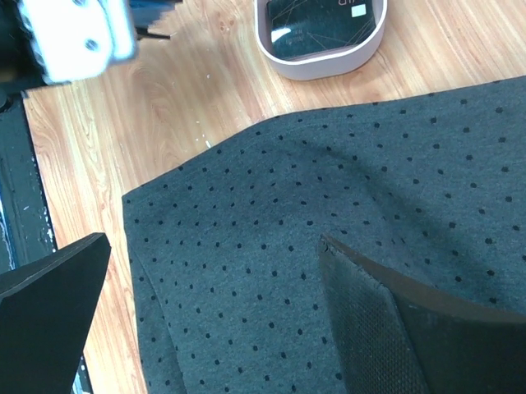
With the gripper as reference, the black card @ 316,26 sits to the right.
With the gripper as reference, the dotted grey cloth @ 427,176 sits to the right.
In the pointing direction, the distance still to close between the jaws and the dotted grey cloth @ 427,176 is 3.8 in.
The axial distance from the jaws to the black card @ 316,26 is 9.0 in.
